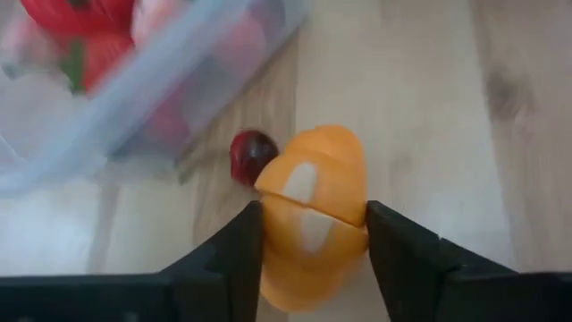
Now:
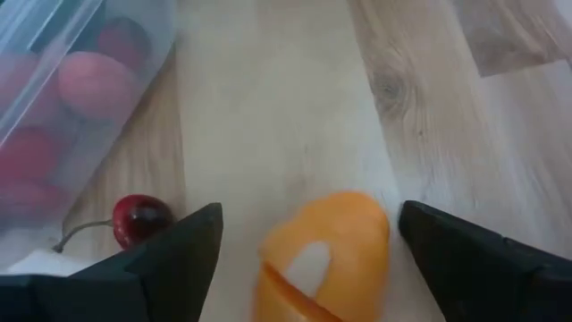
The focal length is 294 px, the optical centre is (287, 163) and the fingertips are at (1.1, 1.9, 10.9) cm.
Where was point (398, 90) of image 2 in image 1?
[510, 94]
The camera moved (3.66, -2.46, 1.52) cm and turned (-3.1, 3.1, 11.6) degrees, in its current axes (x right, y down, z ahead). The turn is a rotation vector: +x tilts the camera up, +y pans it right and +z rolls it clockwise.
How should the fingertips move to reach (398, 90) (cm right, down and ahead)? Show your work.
Same point in image 1: (510, 94)
Lens distortion: small
With the camera's turn undone = (510, 94) rotated by (3.1, -3.1, -11.6) degrees = (470, 39)
Shift in x = 470 - 398 = 72 px
Pixels from centre = 470 - 287 = 183 px
Depth = (focal length * move right - pixels from centre * move ahead) / shift = (294 * 3.66 - 183 * 1.52) / 72 = (1076.04 - 278.16) / 72 = 797.88 / 72 = 11.1 cm
Right of the camera = (x - centre x) * depth / focal length = (398 - 287) * 11.1 / 294 = 4.2 cm
Down from the camera = (y - centre y) * depth / focal length = (90 - 163) * 11.1 / 294 = -2.8 cm
From the fingertips = (right, down, depth) - fingertips = (4.2, -2.8, 11.1) - (1.1, 1.9, 10.9) = (3.1, -4.7, 0.2) cm
Between the fingers? no
